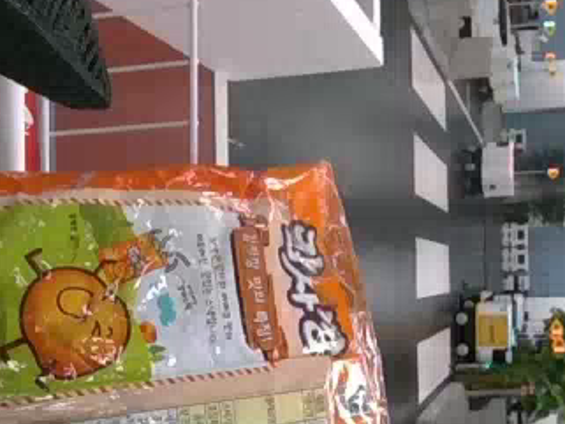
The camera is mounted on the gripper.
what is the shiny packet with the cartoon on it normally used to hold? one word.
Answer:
food
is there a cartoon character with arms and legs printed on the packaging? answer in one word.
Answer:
yes
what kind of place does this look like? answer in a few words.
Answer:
indoor room with a grey floor
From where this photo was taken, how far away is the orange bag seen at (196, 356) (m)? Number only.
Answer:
0.244
